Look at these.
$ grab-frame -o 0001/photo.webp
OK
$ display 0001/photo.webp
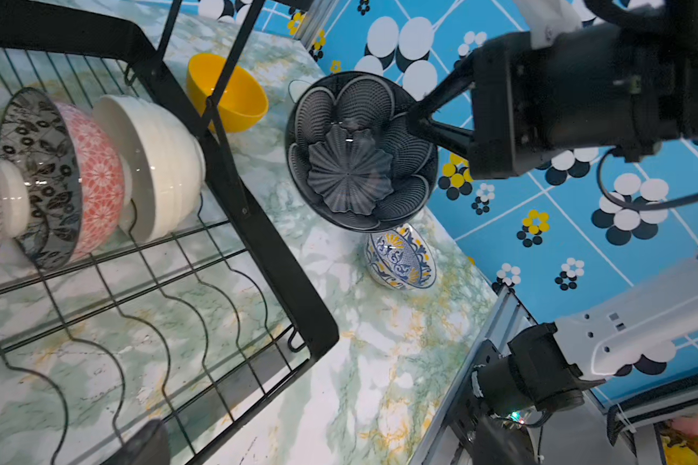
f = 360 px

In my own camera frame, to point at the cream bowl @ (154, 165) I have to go up.
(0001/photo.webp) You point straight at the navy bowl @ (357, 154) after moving 3.6cm to the right and 0.8cm up.
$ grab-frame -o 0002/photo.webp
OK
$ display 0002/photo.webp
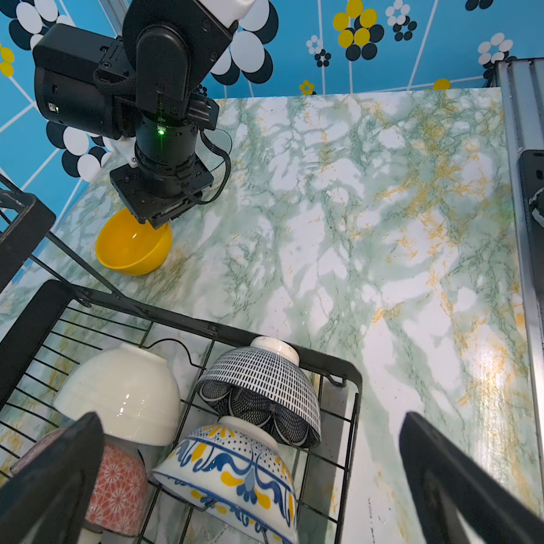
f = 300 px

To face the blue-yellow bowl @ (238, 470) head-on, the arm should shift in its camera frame down.
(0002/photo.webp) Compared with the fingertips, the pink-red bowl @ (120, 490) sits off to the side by 9.7cm to the left.
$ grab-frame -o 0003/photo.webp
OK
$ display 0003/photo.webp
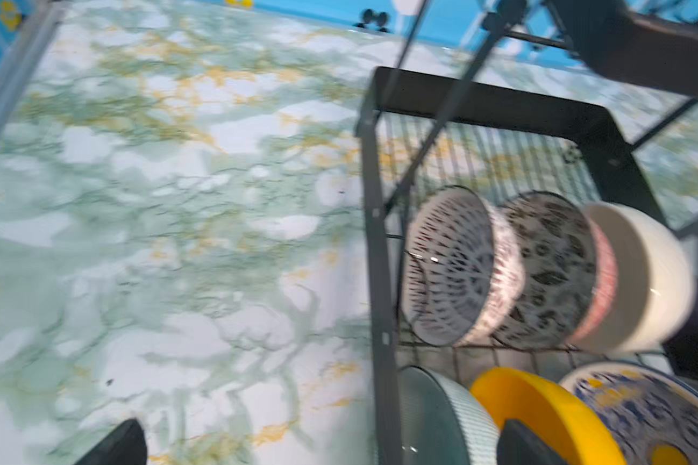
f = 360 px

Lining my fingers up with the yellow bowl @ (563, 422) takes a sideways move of 13.6cm to the right.
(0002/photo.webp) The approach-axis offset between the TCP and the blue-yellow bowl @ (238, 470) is 5.7cm.
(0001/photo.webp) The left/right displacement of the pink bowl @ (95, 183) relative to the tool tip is 14.2cm to the left.
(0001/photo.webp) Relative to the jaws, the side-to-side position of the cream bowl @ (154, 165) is 11.7cm to the left.
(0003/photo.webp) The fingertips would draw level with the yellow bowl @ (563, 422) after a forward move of 7.1cm.
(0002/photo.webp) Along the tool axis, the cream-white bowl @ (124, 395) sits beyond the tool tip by 11.4cm.
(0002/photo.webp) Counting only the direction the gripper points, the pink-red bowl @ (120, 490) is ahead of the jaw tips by 7.2cm.
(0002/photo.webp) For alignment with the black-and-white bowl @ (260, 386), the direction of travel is right.
